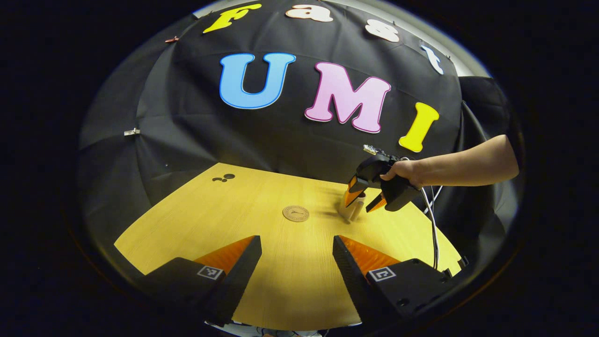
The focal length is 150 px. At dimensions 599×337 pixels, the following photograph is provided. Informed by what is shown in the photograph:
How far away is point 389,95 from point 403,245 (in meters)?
0.702

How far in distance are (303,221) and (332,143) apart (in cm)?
40.8

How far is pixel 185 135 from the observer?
1.718 feet

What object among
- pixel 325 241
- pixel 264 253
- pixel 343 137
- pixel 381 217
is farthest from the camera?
pixel 343 137

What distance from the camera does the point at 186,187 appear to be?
0.443 metres

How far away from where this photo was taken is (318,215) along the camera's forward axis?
482 millimetres

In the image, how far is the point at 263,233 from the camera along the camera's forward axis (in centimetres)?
35.5

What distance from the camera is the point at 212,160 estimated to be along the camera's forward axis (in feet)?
2.145

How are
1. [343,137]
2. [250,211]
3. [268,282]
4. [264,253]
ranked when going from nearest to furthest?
[268,282]
[264,253]
[250,211]
[343,137]

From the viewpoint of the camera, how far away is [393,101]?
0.535m

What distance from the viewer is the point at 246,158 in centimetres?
68.0

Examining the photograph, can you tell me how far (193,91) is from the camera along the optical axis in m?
0.446

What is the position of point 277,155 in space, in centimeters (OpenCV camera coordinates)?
(-10.5, -7.9, 67.5)

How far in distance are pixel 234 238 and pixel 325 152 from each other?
54.4cm

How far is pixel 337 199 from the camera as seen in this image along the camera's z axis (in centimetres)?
60.7

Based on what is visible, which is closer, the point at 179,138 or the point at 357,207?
the point at 357,207

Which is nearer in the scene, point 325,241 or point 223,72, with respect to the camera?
point 325,241

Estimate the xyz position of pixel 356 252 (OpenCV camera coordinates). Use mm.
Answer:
(51, 83, 109)

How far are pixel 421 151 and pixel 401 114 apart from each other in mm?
288

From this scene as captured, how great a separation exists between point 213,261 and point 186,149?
0.690 metres

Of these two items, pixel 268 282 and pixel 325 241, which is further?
pixel 325 241

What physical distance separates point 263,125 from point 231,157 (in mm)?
238

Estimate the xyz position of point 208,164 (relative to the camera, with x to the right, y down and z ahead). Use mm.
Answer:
(-457, -36, 647)
